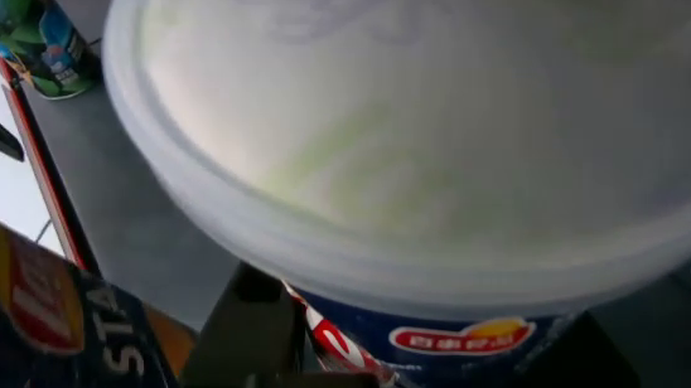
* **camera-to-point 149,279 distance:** 0.284 m
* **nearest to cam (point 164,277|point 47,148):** point 164,277
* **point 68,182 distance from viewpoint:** 0.340 m
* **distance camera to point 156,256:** 0.293 m
